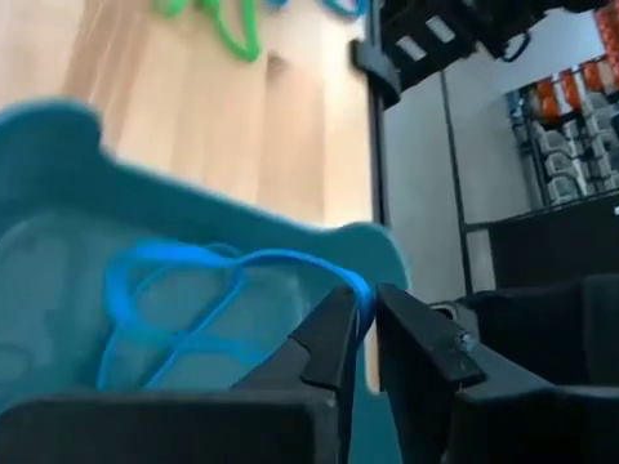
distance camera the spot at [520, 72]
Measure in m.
It's 3.163 meters away.

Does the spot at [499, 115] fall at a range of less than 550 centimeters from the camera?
Yes.

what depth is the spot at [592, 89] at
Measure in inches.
The camera is 114.5 inches from the spot at [592, 89].

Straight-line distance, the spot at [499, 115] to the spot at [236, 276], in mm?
Roughly 3373 millimeters in a straight line.

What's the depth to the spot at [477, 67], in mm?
The depth is 3065 millimeters.

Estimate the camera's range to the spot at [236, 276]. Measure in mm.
Approximately 192 millimeters.

